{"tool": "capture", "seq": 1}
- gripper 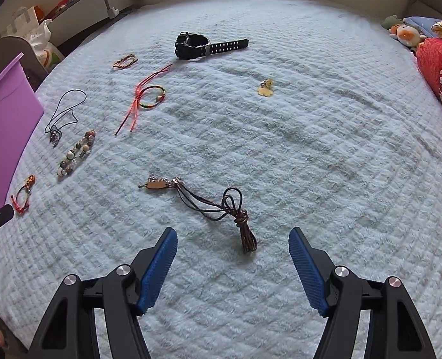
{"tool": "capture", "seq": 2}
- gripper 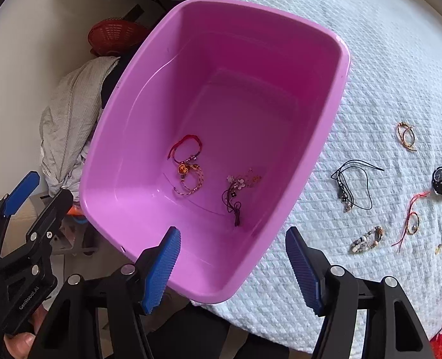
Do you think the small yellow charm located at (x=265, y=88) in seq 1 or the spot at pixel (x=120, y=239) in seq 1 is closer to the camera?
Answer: The spot at pixel (x=120, y=239) in seq 1
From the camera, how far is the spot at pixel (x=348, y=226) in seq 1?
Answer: 14.6 centimetres
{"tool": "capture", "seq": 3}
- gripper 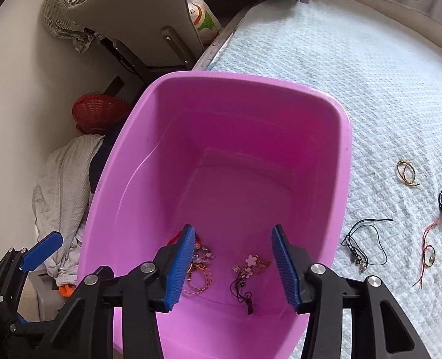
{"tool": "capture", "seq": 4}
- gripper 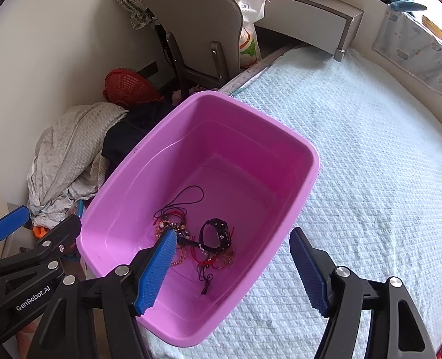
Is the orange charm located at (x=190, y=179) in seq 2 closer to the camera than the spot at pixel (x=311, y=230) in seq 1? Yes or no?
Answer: No
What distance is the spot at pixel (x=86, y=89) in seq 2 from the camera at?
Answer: 60.0 centimetres
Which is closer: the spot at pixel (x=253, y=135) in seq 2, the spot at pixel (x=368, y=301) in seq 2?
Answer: The spot at pixel (x=368, y=301) in seq 2
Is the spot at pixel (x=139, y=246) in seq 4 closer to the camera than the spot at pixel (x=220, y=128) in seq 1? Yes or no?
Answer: No
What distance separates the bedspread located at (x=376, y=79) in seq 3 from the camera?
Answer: 34.7 centimetres
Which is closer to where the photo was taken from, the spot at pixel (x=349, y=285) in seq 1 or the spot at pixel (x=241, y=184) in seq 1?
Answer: The spot at pixel (x=349, y=285) in seq 1
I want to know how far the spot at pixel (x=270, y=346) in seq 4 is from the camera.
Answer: 30.1 centimetres
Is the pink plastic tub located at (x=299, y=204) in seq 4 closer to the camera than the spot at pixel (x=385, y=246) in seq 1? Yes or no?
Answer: No
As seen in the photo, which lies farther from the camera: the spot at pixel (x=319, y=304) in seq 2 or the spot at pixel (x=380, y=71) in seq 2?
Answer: The spot at pixel (x=380, y=71) in seq 2
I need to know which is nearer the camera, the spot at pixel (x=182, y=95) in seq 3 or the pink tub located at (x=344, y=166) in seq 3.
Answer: The pink tub located at (x=344, y=166) in seq 3
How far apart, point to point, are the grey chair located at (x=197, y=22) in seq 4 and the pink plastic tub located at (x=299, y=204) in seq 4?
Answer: 65.9 centimetres
